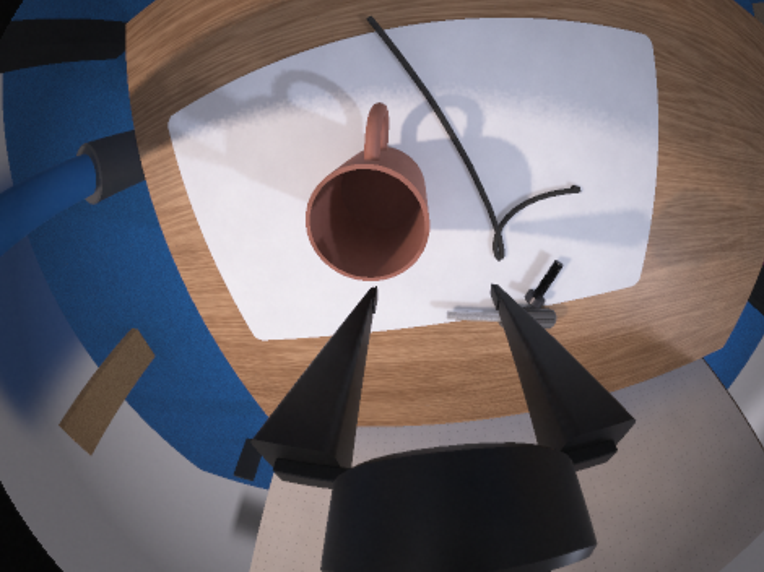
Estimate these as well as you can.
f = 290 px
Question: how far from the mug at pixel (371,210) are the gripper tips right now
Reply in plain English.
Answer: I estimate 0.116 m.

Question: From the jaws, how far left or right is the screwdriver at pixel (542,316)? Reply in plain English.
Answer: 0.130 m right to line up with the screwdriver at pixel (542,316).

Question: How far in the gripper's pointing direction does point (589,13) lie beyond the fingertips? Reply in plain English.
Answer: Still 0.103 m.

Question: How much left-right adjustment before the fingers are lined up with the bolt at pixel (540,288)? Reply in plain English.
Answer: Looks like 0.120 m right.

